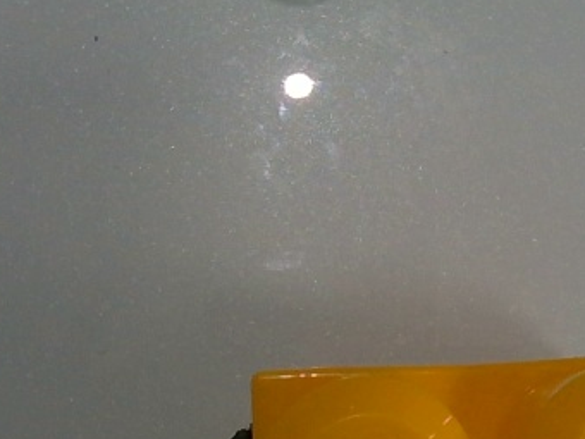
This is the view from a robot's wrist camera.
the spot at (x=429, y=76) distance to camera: 6.3 inches
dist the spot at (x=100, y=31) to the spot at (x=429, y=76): 3.0 inches
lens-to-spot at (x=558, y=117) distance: 6.1 inches
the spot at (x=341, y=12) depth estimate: 6.6 inches
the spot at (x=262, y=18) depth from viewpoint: 6.6 inches
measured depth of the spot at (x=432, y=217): 5.9 inches
